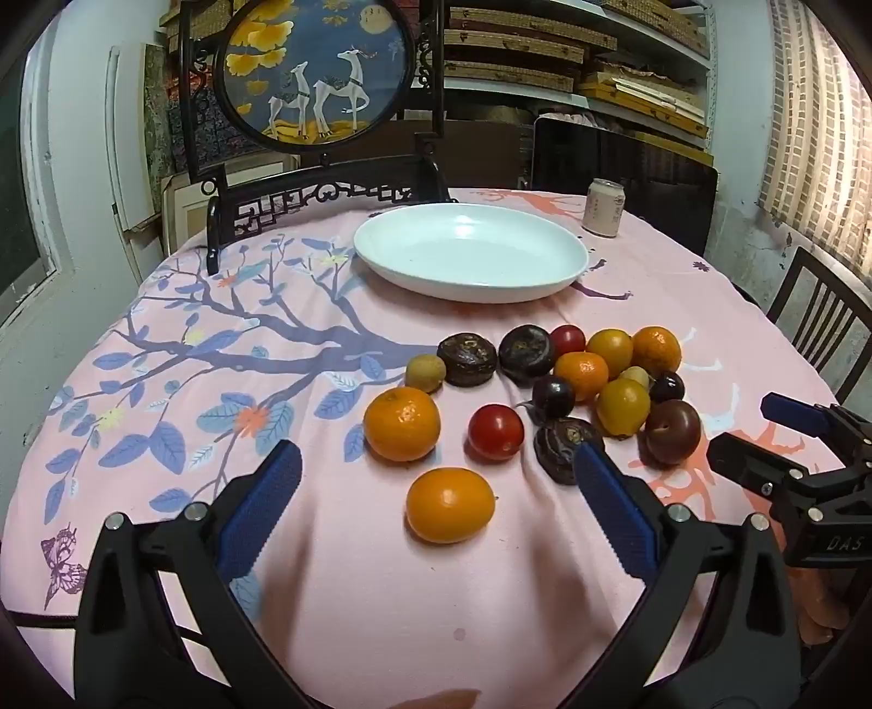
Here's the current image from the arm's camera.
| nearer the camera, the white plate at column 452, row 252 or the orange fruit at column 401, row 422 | orange fruit |
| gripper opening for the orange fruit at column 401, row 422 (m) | 0.04 |
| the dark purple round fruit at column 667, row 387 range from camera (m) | 0.19 |
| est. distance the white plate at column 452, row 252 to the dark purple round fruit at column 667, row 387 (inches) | 11 |
